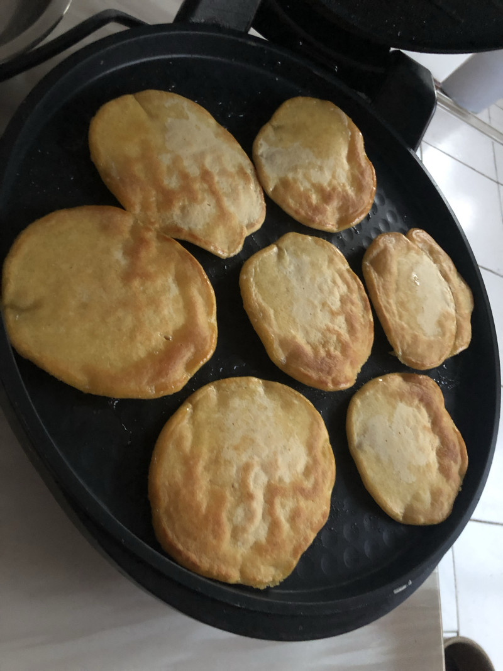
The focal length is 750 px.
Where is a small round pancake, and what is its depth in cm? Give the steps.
Position in the image: (241, 482)
Edge pixels: (221, 578), (263, 381)
Apparent span = sqrt((263 - 221)^2 + (578 - 381)^2) = 201 px
Real span ≈ 10.5 cm
Depth = focal length * real span / apparent span = 750 * 10.5 / 201 = 39.2 cm
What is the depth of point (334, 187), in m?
0.469
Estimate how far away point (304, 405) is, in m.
0.419
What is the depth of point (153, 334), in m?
0.394
